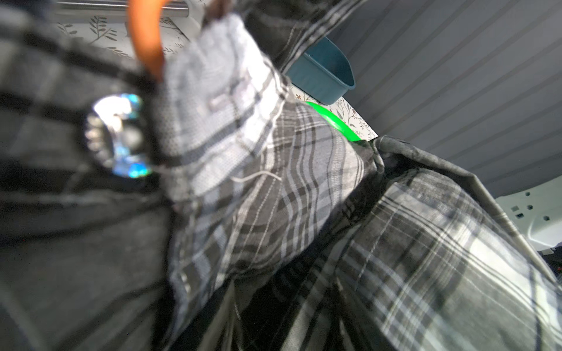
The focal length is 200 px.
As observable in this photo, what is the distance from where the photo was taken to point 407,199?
114 mm

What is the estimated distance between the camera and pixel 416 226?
0.336 ft

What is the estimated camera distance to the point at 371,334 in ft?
0.203

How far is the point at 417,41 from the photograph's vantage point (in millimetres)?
452

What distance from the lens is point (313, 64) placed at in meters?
0.363

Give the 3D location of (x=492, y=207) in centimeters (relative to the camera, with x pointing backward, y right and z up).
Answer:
(-12.2, 13.2, -1.9)

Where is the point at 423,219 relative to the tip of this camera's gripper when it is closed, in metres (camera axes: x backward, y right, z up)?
(-0.009, 0.076, 0.029)

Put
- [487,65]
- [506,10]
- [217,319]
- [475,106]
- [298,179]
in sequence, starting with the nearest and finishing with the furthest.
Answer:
[217,319] → [298,179] → [506,10] → [487,65] → [475,106]

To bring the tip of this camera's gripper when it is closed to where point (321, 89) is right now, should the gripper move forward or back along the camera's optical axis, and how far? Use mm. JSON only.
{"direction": "forward", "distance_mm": 310}

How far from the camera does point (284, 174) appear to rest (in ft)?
0.288

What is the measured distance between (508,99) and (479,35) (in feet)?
0.497

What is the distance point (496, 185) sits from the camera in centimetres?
53.8

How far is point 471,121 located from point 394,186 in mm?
560

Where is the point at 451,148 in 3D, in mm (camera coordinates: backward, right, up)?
(-533, 463, 69)

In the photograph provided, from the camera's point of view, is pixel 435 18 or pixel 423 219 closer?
pixel 423 219

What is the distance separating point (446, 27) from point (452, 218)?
0.519 meters

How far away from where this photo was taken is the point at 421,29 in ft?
1.440

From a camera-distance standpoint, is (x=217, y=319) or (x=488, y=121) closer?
(x=217, y=319)

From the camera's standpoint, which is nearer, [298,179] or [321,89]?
[298,179]

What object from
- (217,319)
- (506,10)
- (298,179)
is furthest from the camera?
(506,10)

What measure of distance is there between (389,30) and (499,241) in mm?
522

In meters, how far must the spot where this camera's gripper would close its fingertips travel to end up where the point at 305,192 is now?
0.044

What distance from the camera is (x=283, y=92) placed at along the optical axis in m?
0.081

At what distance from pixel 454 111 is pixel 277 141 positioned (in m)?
0.611

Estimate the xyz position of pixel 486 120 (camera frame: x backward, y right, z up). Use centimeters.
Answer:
(-47.4, 49.6, 12.4)

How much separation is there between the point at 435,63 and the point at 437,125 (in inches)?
5.72

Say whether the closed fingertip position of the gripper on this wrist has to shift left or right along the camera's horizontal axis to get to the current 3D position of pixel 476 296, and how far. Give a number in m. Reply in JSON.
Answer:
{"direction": "right", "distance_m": 0.087}
